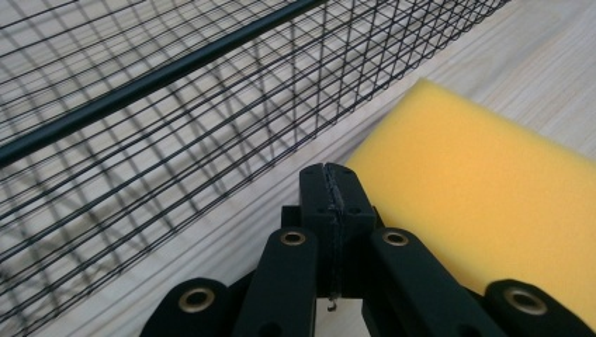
- between point (387, 282) and point (145, 125) which is further from camera
= point (145, 125)
- What's the distance between point (404, 267) and point (387, 282) (metres)? Leave out the unit.
= 0.005
- Please tell me the depth of point (404, 267) as seen from the camera. I need it in metres. Leave out the unit.
= 0.061
- Assess if point (224, 174) is at a larger distance from the camera than point (529, 66). Answer yes or no.
= no
